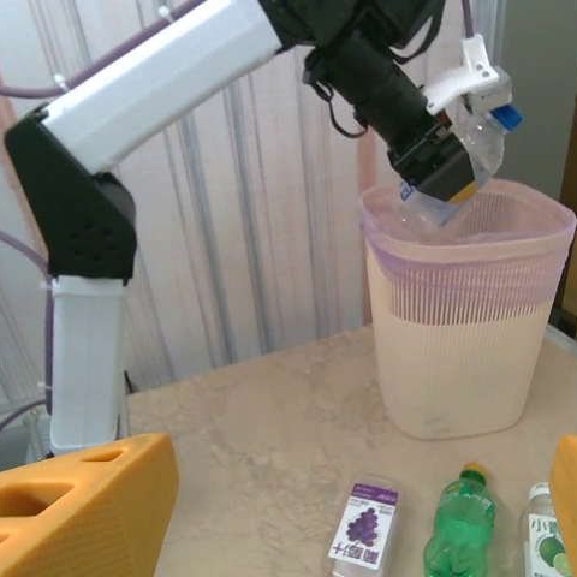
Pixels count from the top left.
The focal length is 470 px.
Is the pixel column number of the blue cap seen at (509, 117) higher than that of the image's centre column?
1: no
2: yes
2
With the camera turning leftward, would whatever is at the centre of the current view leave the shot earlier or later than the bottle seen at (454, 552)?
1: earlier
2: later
2
